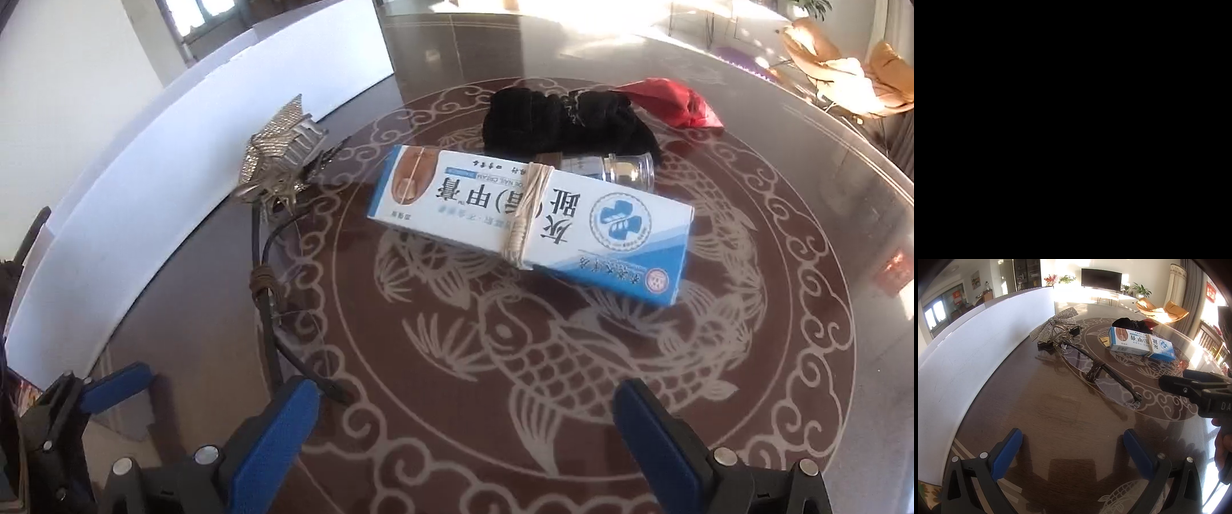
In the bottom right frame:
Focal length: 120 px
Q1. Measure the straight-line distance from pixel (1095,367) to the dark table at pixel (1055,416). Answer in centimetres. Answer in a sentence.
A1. The distance is about 7 centimeters.

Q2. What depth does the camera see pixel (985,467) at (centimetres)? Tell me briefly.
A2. Close to 5 centimeters.

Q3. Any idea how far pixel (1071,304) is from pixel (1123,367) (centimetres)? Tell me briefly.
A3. Around 41 centimeters, point to point.

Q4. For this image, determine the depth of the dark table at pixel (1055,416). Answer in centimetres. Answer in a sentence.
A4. I'd say 13 centimeters.

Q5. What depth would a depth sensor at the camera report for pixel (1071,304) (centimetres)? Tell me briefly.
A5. About 40 centimeters.

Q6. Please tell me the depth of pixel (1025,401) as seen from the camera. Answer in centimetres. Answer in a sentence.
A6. I'd say 14 centimeters.

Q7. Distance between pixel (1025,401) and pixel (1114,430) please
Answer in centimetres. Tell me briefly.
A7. approx 11 centimeters

